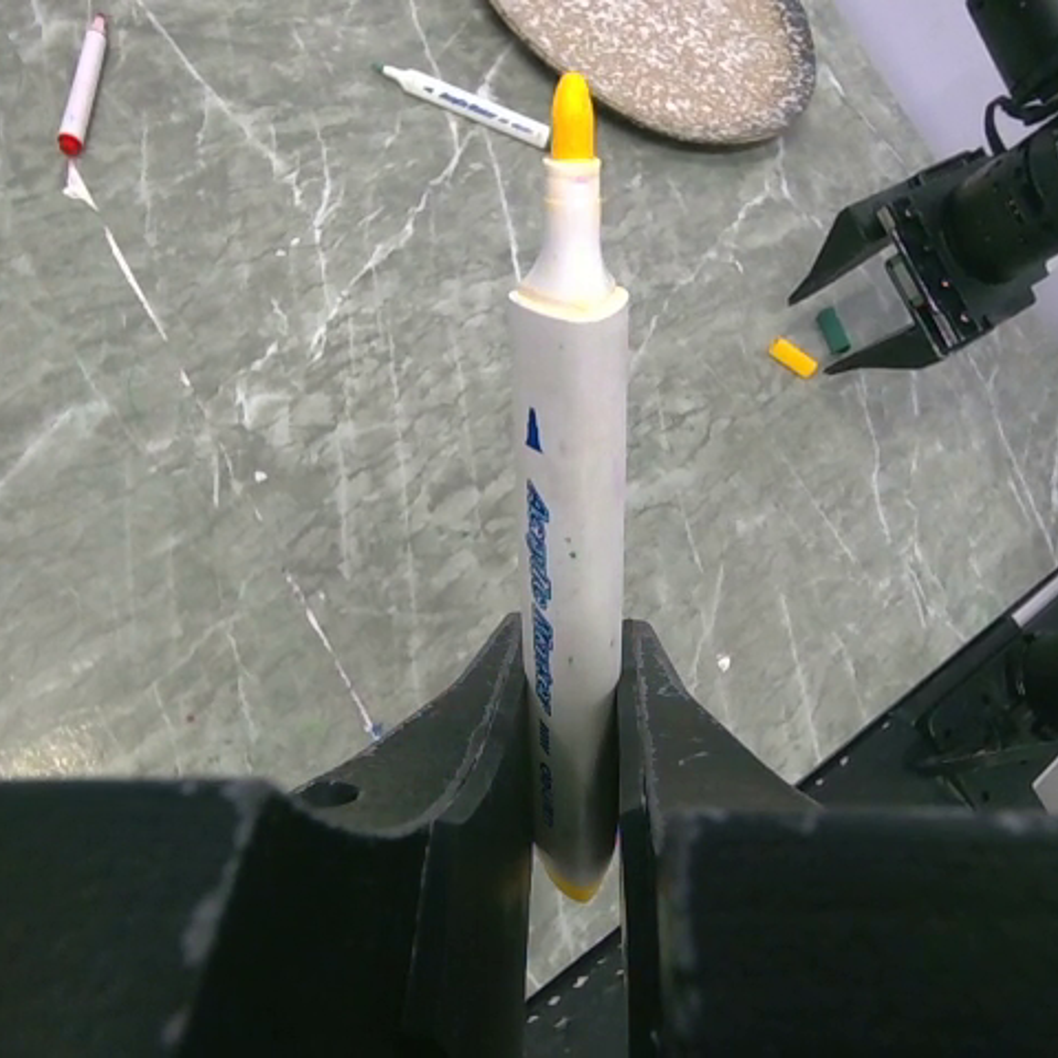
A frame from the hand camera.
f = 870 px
| the slim white plastic marker pen at <567, 309> grip opening | 1.2 centimetres |
| sensor-to-slim white plastic marker pen at <567, 309> distance | 8.5 centimetres |
| depth reading for the yellow cap at <571, 111> | 7.7 centimetres |
